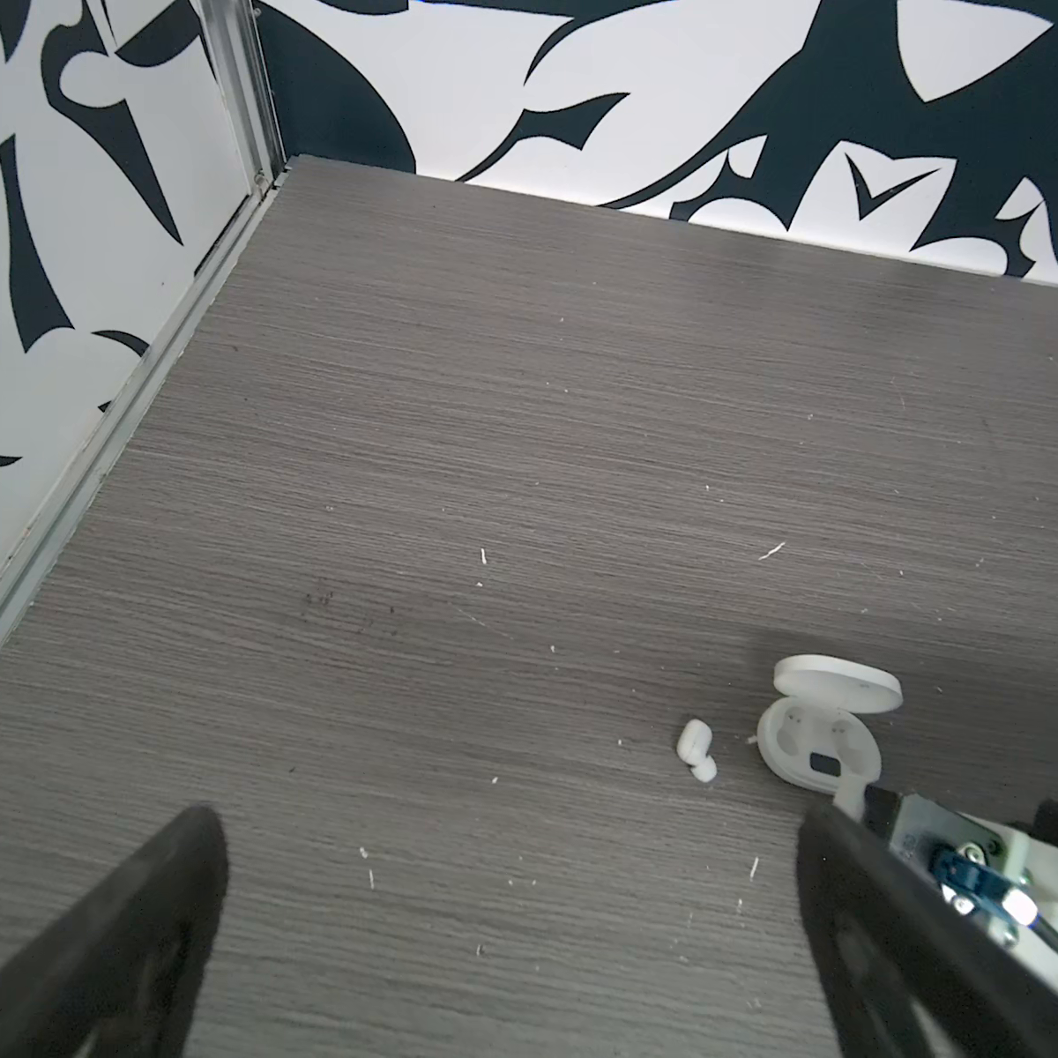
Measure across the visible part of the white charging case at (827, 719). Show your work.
Real size: about 6.4 cm
Edge pixels: (807, 787), (846, 660)
Size in the image = sqrt((846 - 807)^2 + (787 - 660)^2) = 133 px
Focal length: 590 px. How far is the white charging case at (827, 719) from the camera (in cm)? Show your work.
Distance = focal length * real size / size in the image = 590 * 6.4 / 133 = 28.4 cm
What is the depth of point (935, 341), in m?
0.507
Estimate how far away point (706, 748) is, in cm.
30.9
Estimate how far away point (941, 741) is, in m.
0.329
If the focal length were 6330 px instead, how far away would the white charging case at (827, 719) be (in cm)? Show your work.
Distance = focal length * real size / size in the image = 6330 * 6.4 / 133 = 304.6 cm
